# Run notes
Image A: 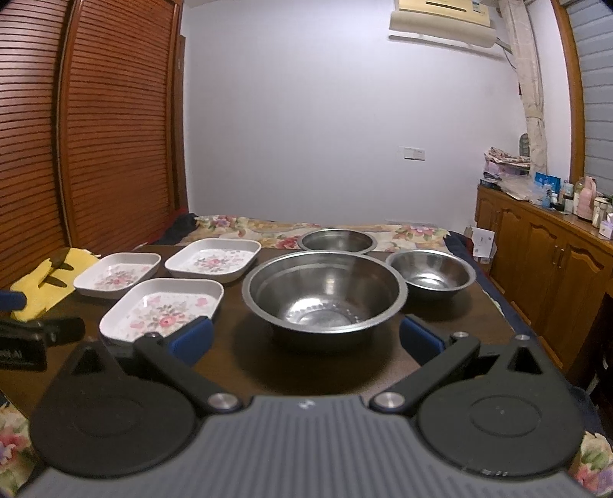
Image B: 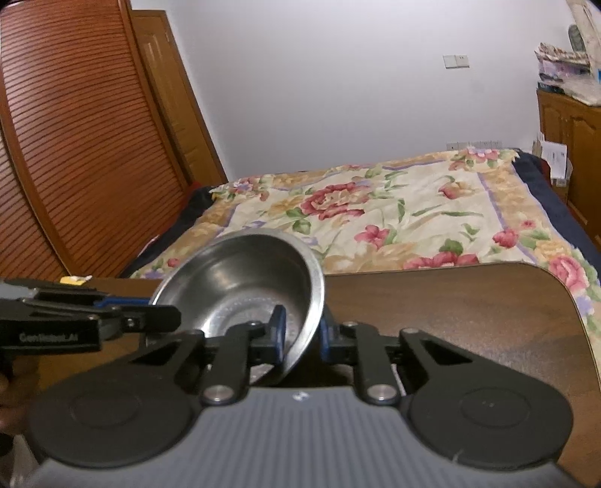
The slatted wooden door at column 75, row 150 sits 0.68 m from the camera.
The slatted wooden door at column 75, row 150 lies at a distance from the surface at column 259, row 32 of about 1.43 m.
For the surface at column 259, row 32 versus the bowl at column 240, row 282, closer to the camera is the bowl at column 240, row 282.
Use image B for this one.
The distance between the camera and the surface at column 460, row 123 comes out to 1.43 m.
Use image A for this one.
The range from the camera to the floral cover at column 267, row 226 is 1.51 m.
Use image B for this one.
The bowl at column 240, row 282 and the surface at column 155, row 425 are 0.16 m apart.
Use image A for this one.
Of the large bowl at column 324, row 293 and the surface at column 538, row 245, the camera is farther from the surface at column 538, row 245.
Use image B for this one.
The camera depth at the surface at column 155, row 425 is 0.04 m.
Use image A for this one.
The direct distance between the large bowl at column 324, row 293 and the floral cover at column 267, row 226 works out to 1.20 m.
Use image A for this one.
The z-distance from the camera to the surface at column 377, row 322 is 0.22 m.
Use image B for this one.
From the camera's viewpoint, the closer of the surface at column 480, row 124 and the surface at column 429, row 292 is the surface at column 429, row 292.
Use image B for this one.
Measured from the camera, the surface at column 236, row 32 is 1.46 m away.
